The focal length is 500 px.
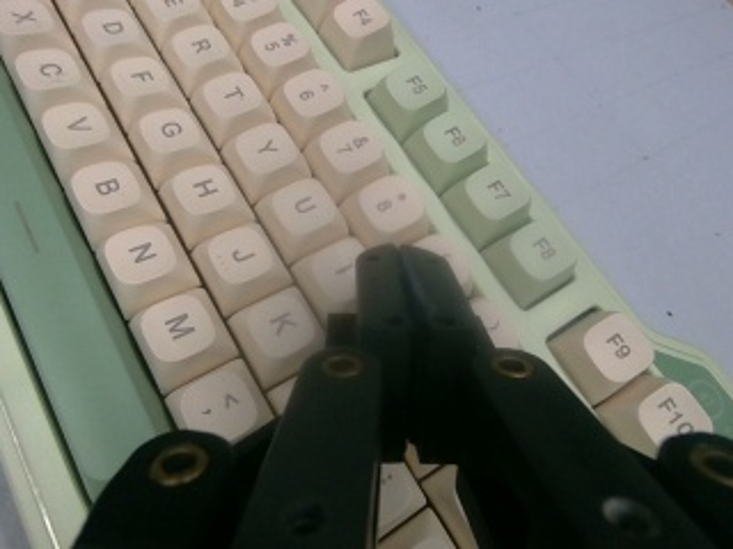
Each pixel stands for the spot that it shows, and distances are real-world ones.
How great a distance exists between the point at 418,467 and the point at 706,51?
286 millimetres

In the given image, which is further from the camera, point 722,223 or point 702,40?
point 702,40

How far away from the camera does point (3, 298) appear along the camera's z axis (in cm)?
10.4

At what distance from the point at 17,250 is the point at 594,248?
17.4cm

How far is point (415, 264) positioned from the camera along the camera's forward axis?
0.092 meters

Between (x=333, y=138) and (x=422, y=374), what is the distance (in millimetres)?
72

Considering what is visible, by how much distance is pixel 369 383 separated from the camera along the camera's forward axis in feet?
0.229

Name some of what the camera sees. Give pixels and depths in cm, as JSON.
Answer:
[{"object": "keyboard", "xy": [156, 172], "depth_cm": 11.8}]

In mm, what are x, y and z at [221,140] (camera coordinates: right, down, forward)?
(-37, -34, 126)

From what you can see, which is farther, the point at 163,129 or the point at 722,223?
the point at 722,223

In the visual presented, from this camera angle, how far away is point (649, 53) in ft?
0.809

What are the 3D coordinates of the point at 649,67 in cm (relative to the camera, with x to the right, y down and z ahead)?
(13.6, -10.0, 24.1)

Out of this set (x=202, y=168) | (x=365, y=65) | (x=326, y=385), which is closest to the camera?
(x=326, y=385)

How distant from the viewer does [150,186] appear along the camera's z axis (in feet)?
0.395

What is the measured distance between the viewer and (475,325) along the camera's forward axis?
82mm

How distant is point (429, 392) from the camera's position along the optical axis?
0.079 m

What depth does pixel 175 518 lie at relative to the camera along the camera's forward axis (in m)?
0.051
